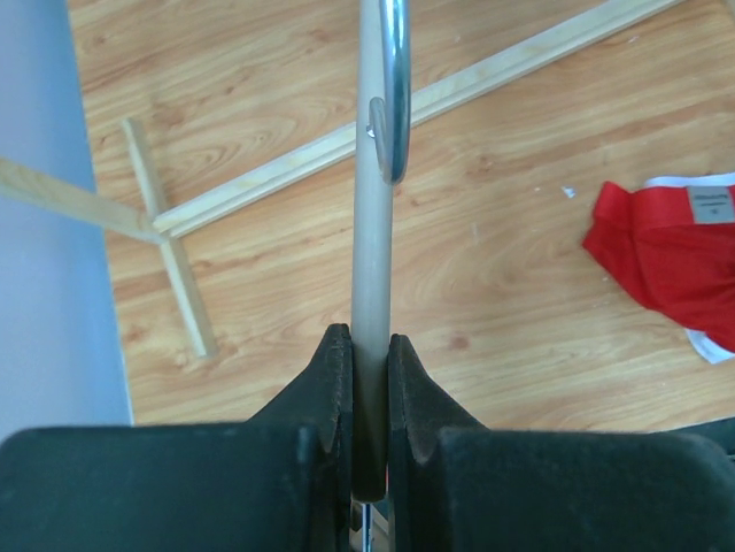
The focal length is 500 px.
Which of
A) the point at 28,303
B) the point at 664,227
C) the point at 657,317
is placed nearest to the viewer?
the point at 664,227

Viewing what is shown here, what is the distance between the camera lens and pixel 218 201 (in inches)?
19.00

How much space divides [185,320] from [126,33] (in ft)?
1.142

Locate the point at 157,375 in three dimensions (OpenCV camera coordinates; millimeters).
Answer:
(-216, 103, 514)

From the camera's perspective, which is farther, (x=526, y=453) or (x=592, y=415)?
(x=592, y=415)

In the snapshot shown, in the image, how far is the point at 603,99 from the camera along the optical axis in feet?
1.506

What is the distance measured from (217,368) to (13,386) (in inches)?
6.80

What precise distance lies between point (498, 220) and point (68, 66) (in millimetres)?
538

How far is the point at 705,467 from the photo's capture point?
0.106 ft

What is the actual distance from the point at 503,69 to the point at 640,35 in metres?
0.139

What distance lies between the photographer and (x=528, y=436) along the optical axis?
3.4cm

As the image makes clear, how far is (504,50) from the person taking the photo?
44.1cm

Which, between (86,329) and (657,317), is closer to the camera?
(657,317)

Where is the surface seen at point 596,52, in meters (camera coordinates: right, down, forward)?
(0.219, -0.213, 0.466)

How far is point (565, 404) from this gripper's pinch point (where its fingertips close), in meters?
0.345

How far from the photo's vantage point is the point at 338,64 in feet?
1.702

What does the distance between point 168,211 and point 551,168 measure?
0.371 m

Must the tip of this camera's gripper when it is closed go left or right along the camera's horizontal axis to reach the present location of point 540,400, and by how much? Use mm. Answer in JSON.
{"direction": "right", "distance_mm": 151}

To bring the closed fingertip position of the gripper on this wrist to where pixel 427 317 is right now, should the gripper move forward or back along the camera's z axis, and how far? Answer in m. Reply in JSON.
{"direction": "forward", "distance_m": 0.318}

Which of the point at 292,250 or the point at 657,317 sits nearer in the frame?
the point at 657,317

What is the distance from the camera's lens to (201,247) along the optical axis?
1.714ft

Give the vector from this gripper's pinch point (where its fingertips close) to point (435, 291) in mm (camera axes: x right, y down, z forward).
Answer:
(62, -5, 319)

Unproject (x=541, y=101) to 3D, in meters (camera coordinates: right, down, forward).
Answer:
(0.167, -0.167, 0.471)

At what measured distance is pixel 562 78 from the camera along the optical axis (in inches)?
18.49

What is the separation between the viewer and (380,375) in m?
0.125

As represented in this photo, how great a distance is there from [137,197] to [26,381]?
0.698ft

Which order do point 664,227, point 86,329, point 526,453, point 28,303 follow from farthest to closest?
point 86,329
point 28,303
point 664,227
point 526,453
